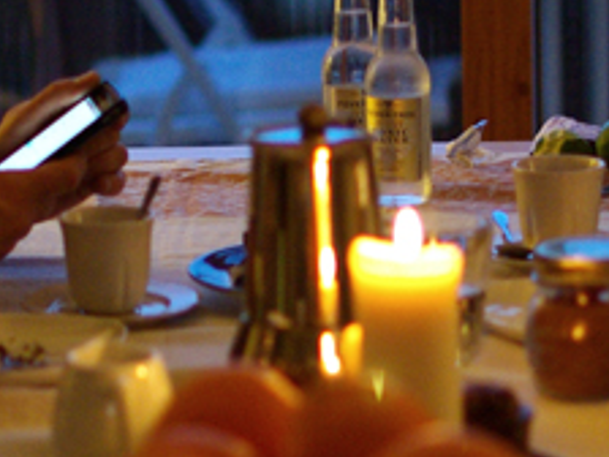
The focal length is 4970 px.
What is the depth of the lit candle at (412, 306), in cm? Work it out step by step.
Endpoints: (408, 210), (404, 395)
Physical size ≈ 11.1 cm
Size in pixels = sqrt((408 - 404)^2 + (395 - 210)^2) = 185 px
Depth = focal length * physical size / size in pixels = 4970 * 11.1 / 185 = 298.2 cm
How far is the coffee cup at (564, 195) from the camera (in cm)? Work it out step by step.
Endpoints: (535, 154), (535, 247)
Physical size ≈ 6.5 cm
Size in pixels = 247 - 154 = 93 px
Depth = focal length * physical size / size in pixels = 4970 * 6.5 / 93 = 347.4 cm
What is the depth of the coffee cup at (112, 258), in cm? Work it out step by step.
Endpoints: (107, 203), (107, 315)
Physical size ≈ 7.6 cm
Size in pixels = 315 - 203 = 112 px
Depth = focal length * physical size / size in pixels = 4970 * 7.6 / 112 = 337.2 cm
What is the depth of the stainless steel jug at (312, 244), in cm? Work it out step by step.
Endpoints: (322, 108), (296, 383)
Physical size ≈ 17.1 cm
Size in pixels = sqrt((322 - 296)^2 + (383 - 108)^2) = 276 px
Depth = focal length * physical size / size in pixels = 4970 * 17.1 / 276 = 307.9 cm
